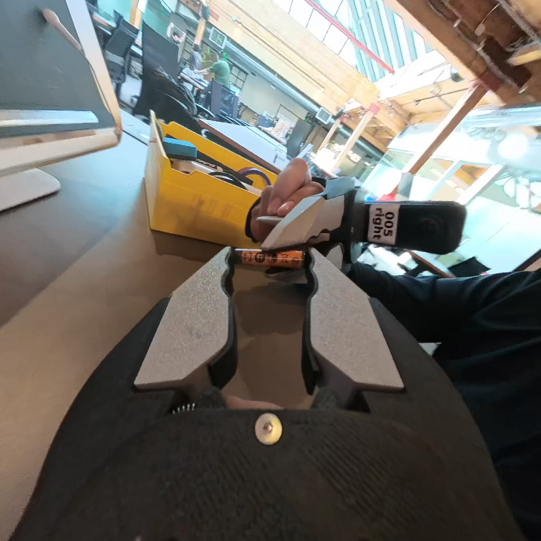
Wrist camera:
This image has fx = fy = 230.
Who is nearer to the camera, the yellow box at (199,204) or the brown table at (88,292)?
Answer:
brown table
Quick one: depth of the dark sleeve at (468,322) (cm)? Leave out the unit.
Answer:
37.3
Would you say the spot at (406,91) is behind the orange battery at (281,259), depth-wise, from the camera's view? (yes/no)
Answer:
Yes
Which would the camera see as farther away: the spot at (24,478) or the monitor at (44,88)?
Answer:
monitor at (44,88)
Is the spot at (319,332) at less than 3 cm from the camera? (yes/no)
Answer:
No
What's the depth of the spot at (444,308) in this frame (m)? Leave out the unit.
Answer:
0.390
